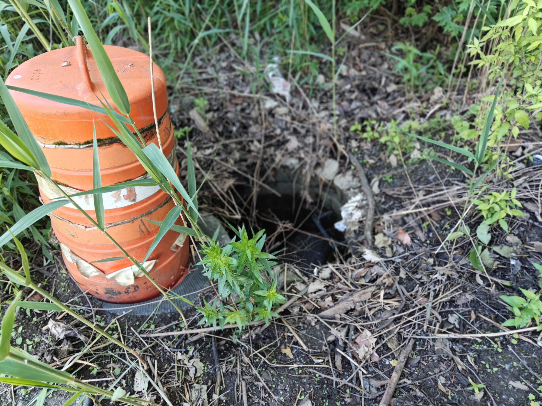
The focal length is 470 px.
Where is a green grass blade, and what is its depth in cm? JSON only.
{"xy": [69, 102], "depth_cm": 110.4}
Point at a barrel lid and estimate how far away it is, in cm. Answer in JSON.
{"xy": [75, 86], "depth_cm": 127.6}
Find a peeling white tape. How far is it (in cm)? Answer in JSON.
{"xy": [108, 196], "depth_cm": 138.2}
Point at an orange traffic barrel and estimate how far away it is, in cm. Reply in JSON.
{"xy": [114, 169], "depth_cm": 136.0}
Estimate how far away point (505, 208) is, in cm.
162.1
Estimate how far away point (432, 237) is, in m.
1.805
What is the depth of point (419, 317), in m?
1.585
